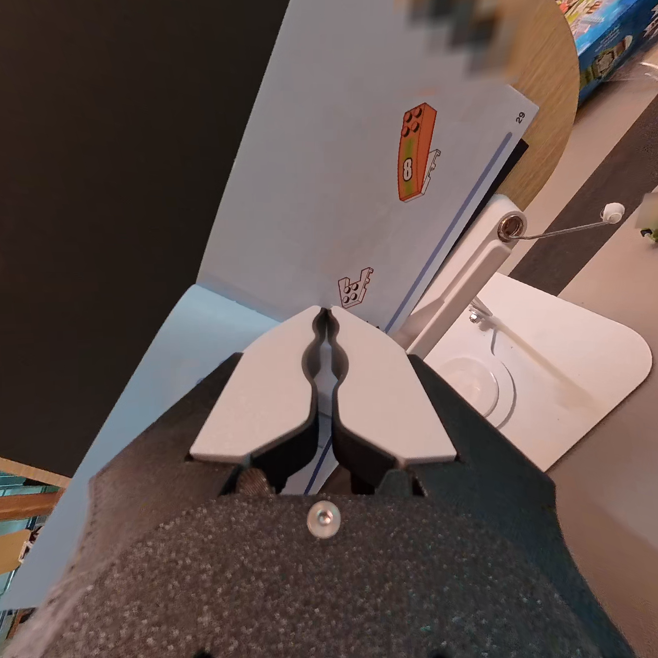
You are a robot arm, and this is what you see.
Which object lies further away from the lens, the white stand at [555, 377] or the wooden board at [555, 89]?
white stand
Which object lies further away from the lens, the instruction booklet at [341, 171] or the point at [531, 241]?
point at [531, 241]
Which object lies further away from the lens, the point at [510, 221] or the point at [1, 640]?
point at [1, 640]
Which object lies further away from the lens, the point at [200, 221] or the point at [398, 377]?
point at [200, 221]
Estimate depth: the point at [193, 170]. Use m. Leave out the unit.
0.113
